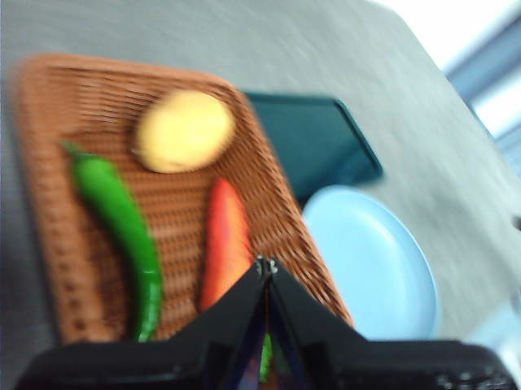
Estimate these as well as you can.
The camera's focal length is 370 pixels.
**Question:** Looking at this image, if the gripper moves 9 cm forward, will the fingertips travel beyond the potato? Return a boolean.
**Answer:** False

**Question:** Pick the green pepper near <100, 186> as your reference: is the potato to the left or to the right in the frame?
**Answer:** Right.

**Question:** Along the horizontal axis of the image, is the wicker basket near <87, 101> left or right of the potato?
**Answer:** Left.

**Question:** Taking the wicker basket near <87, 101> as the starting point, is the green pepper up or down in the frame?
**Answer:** Down.

